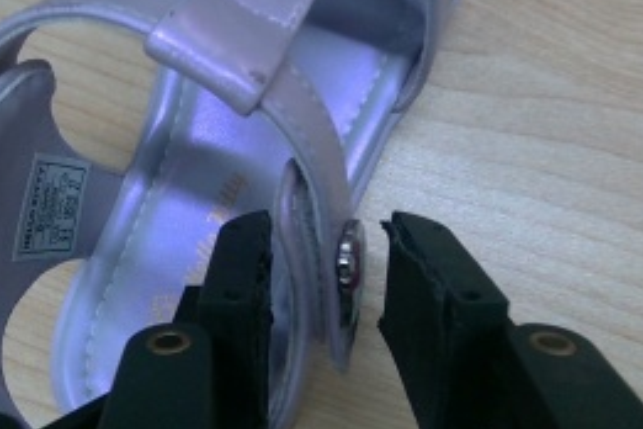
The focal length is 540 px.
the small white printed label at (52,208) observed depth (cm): 10.7
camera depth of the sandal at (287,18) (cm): 8.5
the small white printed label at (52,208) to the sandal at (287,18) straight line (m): 0.059
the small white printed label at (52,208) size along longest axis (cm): 2.0
